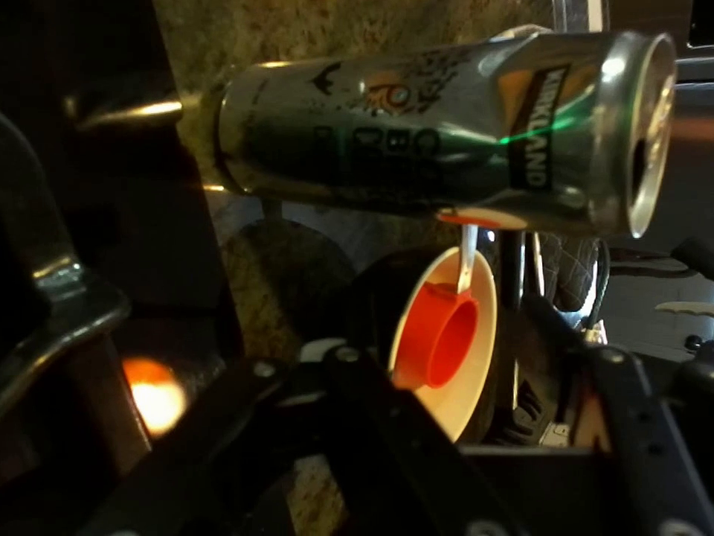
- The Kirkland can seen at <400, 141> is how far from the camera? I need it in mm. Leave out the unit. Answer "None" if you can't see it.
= 166
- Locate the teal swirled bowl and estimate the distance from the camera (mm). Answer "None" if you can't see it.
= None
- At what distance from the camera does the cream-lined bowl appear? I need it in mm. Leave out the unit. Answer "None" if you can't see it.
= 304
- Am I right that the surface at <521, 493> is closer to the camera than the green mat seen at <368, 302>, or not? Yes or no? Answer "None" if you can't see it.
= None
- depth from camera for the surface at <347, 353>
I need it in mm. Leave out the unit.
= 126
